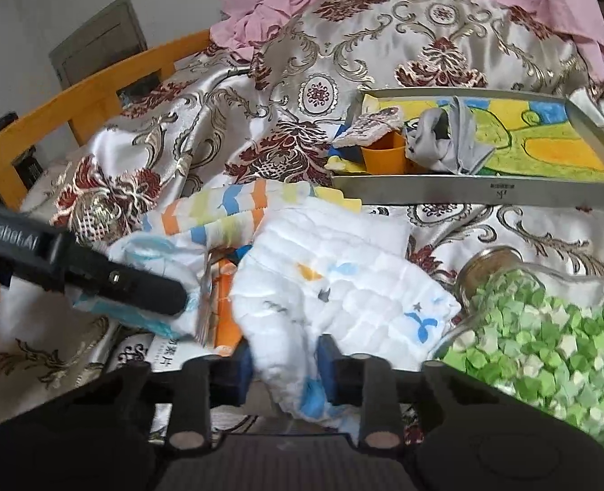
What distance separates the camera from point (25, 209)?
0.951 feet

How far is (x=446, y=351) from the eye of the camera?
162 mm

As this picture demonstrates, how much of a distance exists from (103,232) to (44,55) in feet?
7.854

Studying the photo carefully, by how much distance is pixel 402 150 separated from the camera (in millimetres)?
310

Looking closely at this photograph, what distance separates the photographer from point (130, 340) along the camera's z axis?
22.8cm

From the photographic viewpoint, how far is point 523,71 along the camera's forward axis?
1.313 ft

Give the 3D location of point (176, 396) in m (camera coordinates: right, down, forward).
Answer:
(-0.029, 0.035, 0.069)

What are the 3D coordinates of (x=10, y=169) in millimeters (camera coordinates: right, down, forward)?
(-484, -137, 389)

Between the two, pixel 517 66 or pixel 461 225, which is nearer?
pixel 461 225

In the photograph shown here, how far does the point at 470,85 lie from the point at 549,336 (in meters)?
0.461

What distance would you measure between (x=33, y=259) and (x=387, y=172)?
0.990 feet

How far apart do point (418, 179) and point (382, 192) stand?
39 mm

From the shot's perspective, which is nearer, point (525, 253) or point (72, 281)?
point (72, 281)

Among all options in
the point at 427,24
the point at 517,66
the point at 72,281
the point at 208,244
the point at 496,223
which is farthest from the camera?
the point at 427,24

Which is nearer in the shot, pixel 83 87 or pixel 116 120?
pixel 116 120

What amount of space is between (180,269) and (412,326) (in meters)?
0.126

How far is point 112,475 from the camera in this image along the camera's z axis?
38mm

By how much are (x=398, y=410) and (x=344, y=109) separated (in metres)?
0.509

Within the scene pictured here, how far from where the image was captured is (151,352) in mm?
179

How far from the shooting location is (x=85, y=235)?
27.6 cm

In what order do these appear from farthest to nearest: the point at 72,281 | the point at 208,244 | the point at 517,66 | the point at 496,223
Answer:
the point at 517,66
the point at 496,223
the point at 208,244
the point at 72,281

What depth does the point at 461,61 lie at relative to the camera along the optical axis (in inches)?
17.58

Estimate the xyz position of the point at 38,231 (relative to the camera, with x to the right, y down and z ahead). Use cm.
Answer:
(-9.9, -0.7, 9.7)
